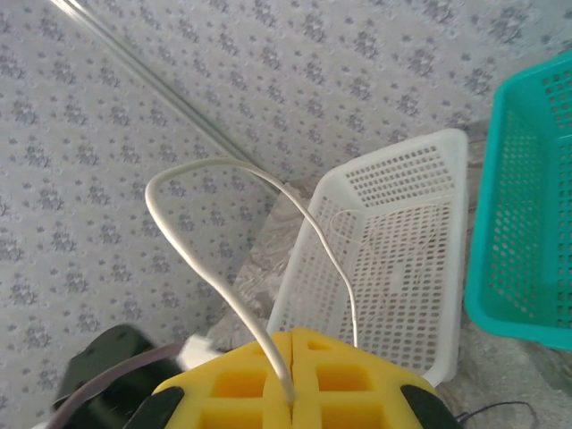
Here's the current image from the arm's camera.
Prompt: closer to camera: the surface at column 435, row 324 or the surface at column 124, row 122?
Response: Weighing the surface at column 435, row 324 against the surface at column 124, row 122 for camera distance, the nearer is the surface at column 435, row 324.

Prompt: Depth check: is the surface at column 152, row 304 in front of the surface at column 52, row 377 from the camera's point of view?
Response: no

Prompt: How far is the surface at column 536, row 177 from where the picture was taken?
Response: Relative to the camera, the surface at column 536, row 177 sits at a depth of 438 mm.

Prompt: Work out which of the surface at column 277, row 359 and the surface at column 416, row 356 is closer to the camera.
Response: From the camera's viewpoint, the closer of the surface at column 277, row 359 and the surface at column 416, row 356 is the surface at column 277, row 359.

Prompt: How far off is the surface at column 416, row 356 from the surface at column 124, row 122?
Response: The segment joining the surface at column 124, row 122 and the surface at column 416, row 356 has a length of 741 mm.

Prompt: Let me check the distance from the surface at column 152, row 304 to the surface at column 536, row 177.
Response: The direct distance between the surface at column 152, row 304 and the surface at column 536, row 177 works out to 761 mm.

